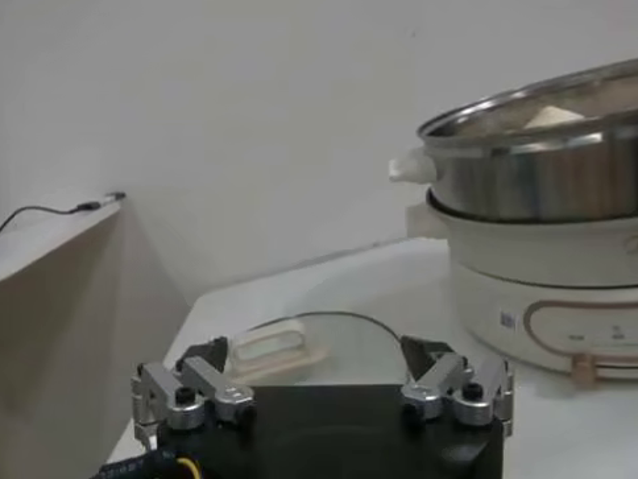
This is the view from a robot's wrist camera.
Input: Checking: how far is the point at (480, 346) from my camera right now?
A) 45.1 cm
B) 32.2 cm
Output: A)
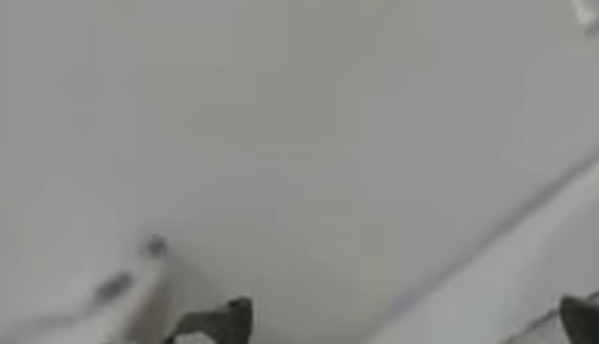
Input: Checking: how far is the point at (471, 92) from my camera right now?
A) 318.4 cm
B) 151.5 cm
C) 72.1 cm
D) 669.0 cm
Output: C)
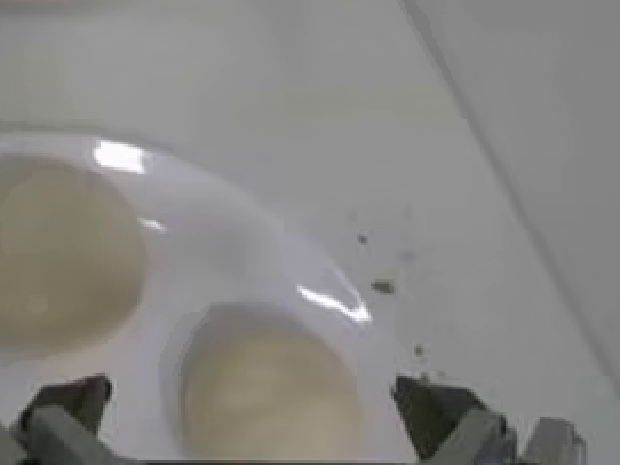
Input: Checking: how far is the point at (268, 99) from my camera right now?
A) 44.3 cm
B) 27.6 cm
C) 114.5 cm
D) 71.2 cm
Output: A)
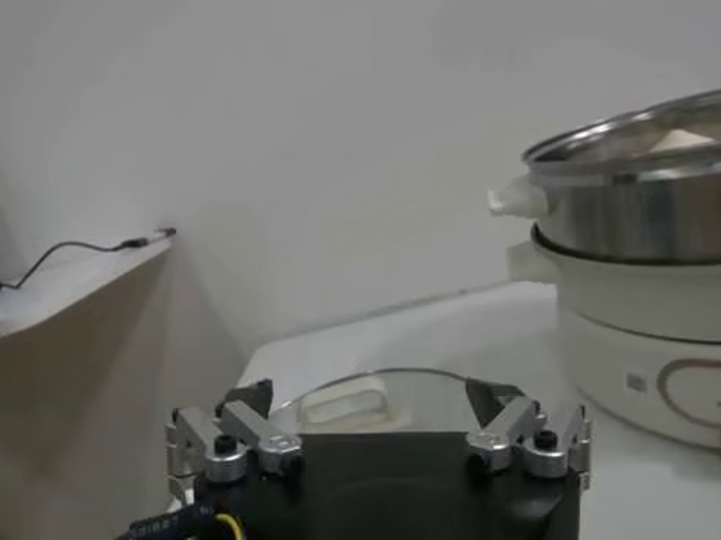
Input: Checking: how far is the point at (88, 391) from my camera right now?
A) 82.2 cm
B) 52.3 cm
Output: A)
